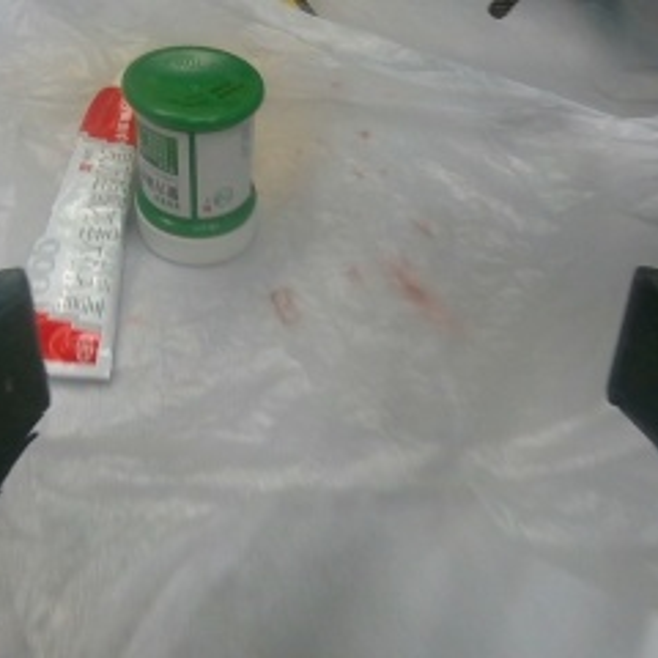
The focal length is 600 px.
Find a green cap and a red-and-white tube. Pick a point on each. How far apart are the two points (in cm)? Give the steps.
Green cap: pixel (193, 83), depth: about 16.4 cm
Red-and-white tube: pixel (86, 234), depth: about 18.3 cm
Difference across the image: about 5.3 cm
Depth difference = 18.3 - 16.4 = 1.9 cm
Straight-line distance = sqrt(difference across the image^2 + depth difference^2) = sqrt(5.3^2 + 1.9^2) = 5.6 cm
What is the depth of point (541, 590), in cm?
14.4
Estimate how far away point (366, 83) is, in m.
0.27
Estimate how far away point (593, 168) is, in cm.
25.3
